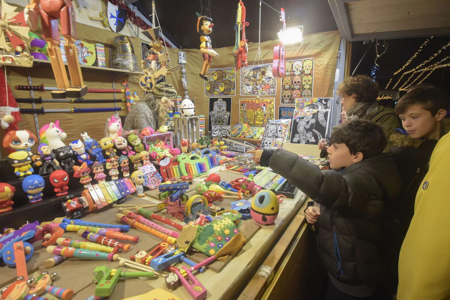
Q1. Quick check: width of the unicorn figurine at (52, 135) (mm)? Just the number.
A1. 139

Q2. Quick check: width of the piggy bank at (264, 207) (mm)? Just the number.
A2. 122

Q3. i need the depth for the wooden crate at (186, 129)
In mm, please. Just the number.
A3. 2135

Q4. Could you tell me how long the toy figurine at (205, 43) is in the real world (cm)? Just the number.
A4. 40.4

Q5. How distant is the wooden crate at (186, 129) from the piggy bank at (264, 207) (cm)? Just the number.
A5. 118.2

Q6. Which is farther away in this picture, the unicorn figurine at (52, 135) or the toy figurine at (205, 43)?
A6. toy figurine

